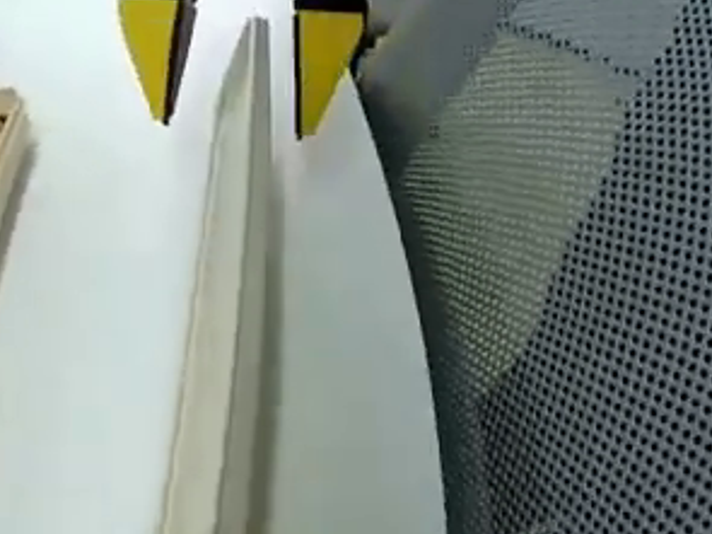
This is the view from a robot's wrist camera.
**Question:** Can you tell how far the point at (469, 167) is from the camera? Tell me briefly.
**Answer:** The depth is 222 millimeters.

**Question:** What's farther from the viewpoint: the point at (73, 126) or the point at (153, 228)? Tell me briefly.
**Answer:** The point at (73, 126) is farther.

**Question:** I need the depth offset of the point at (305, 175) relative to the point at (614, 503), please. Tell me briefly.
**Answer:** The point at (305, 175) sits 81 millimeters further back.

